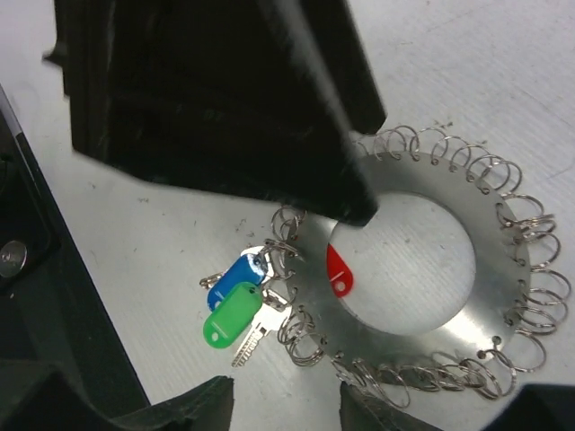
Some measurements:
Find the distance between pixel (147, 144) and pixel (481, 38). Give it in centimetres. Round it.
Roughly 21 centimetres.
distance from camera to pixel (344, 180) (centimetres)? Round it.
Roughly 10 centimetres.
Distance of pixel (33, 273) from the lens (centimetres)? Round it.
Roughly 26 centimetres.
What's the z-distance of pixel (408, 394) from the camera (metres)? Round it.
Roughly 0.19 metres.
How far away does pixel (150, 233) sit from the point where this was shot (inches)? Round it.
Roughly 10 inches.
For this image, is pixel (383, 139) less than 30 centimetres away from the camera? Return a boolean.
True
